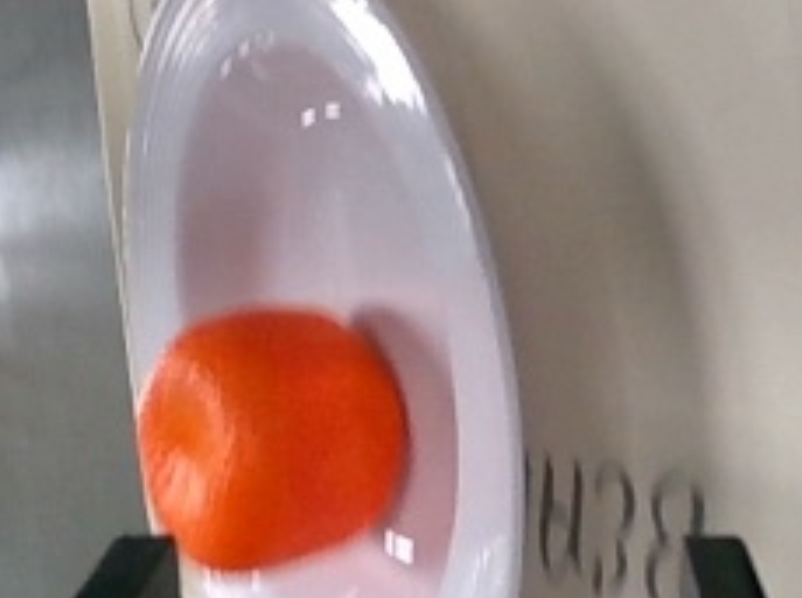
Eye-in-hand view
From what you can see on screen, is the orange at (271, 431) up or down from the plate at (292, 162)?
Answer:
Down
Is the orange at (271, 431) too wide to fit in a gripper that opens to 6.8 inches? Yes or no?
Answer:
No
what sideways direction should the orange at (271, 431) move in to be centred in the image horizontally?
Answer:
Right
